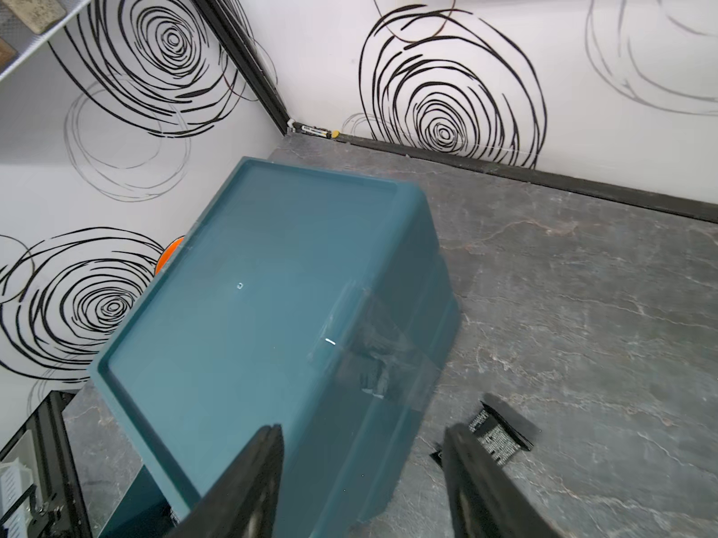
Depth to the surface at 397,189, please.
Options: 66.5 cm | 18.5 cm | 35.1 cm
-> 18.5 cm
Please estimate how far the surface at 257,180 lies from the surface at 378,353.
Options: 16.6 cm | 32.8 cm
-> 16.6 cm
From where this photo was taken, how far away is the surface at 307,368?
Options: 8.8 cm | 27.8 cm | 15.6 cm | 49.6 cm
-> 15.6 cm
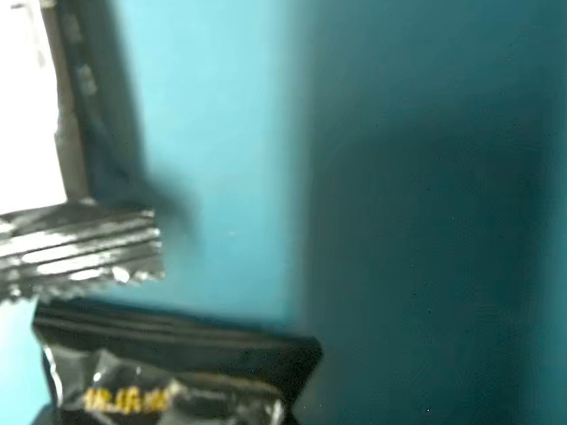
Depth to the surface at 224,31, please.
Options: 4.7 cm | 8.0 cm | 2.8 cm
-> 8.0 cm
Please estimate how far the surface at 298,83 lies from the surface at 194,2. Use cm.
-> 2.5 cm.
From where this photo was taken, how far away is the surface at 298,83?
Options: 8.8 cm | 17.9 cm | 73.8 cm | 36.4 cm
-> 8.8 cm
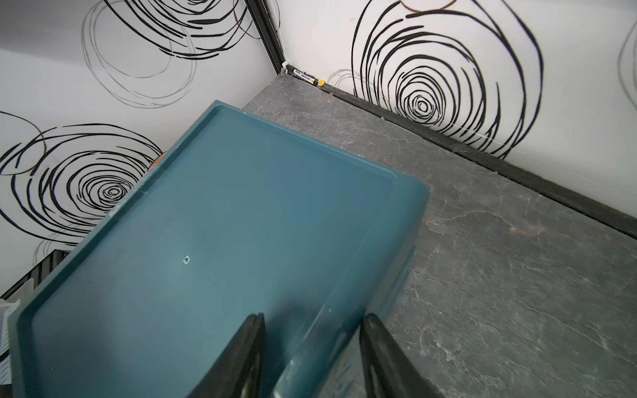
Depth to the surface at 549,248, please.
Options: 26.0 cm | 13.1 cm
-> 26.0 cm
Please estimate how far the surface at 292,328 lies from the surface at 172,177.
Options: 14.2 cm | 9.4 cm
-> 14.2 cm
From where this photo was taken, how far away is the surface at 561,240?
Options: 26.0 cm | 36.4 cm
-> 26.0 cm
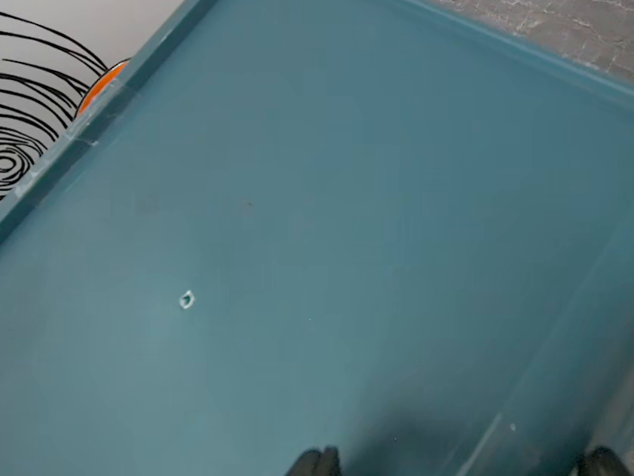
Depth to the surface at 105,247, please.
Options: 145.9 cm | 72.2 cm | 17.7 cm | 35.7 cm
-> 17.7 cm
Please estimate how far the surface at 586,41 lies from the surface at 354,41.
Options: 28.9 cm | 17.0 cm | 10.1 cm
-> 28.9 cm
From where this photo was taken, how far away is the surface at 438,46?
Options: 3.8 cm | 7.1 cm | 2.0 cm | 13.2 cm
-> 13.2 cm
